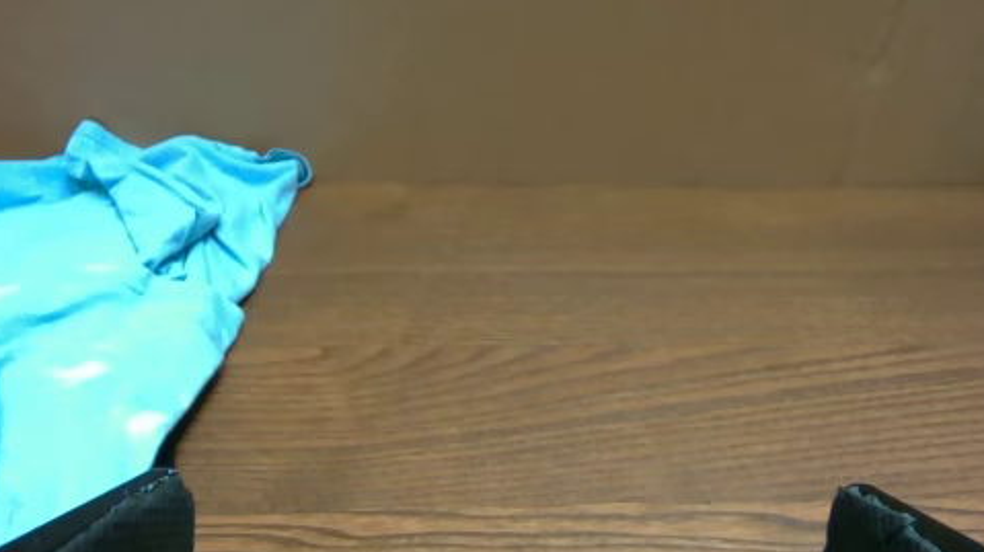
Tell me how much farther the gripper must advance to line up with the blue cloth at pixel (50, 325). 0.231 m
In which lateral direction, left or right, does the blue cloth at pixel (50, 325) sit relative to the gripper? Left
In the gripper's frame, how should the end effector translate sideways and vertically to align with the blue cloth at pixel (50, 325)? Left 0.247 m; down 0.108 m
